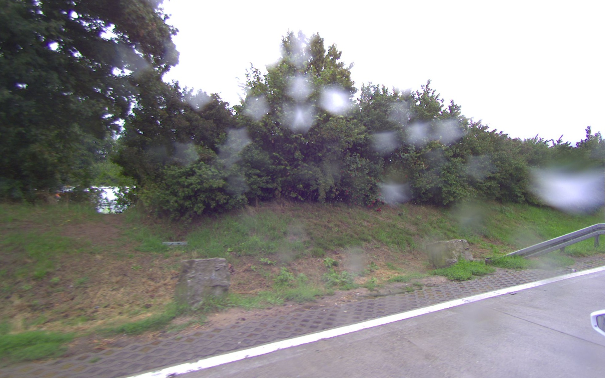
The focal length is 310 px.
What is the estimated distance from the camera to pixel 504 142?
1459 cm

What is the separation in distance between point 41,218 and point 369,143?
8769 mm

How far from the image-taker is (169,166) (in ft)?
24.7

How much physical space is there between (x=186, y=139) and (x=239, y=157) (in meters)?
1.51

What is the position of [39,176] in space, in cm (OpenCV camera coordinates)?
(-585, -32, 683)

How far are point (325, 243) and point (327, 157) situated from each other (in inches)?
143

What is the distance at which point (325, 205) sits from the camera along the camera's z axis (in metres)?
9.67

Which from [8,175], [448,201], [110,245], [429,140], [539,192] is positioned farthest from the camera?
[539,192]

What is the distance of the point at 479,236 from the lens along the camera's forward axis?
35.1 ft

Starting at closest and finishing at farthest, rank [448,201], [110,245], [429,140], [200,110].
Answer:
1. [110,245]
2. [200,110]
3. [429,140]
4. [448,201]

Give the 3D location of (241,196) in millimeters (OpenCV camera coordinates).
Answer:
(-1654, 134, 8156)

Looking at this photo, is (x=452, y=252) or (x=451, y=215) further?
(x=451, y=215)

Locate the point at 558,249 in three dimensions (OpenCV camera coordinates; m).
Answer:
(6.93, 1.54, 8.48)

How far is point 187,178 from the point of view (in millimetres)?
7382

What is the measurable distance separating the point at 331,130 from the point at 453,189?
5666 mm

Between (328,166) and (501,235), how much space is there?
6.95 meters

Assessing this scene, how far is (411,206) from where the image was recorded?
11.7 meters

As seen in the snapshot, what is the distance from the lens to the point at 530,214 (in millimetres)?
13710

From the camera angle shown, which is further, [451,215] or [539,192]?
[539,192]

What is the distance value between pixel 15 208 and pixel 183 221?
10.4 feet

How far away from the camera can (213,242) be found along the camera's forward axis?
7034 mm

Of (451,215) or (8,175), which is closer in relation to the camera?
(8,175)

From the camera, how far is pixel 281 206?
29.7 feet
